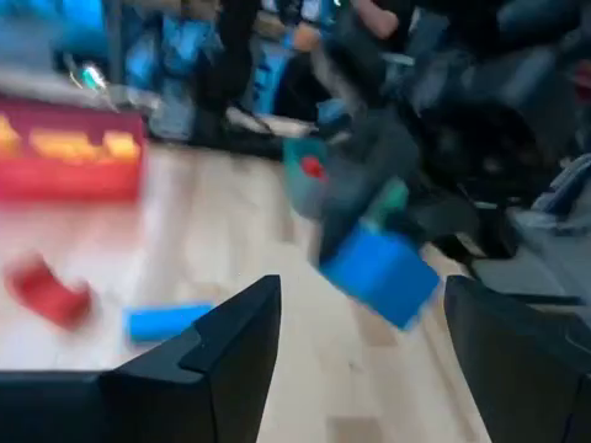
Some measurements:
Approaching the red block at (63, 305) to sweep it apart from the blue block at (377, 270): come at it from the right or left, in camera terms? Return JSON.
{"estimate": "right"}
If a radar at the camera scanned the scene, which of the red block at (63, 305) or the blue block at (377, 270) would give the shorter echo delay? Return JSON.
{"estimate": "the blue block"}
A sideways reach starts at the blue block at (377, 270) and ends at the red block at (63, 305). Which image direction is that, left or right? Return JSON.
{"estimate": "left"}
